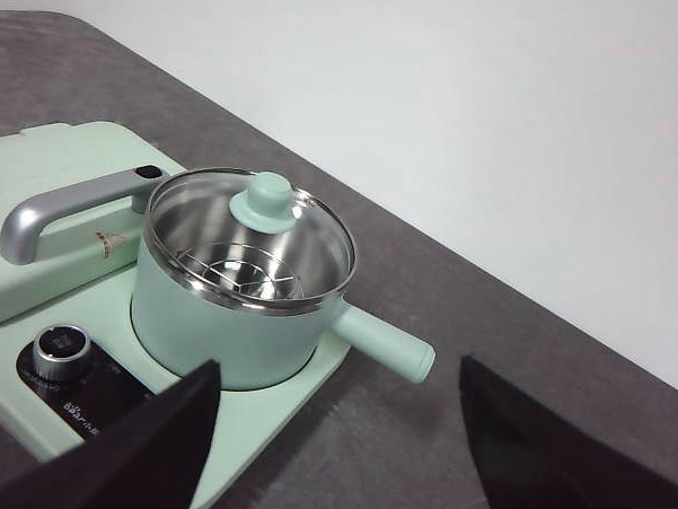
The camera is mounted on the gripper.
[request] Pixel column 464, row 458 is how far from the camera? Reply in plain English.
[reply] Roughly 46.9 centimetres.
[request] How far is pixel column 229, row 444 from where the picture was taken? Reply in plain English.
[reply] Depth: 33.8 centimetres.
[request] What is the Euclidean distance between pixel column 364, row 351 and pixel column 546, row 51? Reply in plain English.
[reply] 46.8 centimetres
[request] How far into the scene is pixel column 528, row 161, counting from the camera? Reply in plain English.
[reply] Approximately 68.1 centimetres.
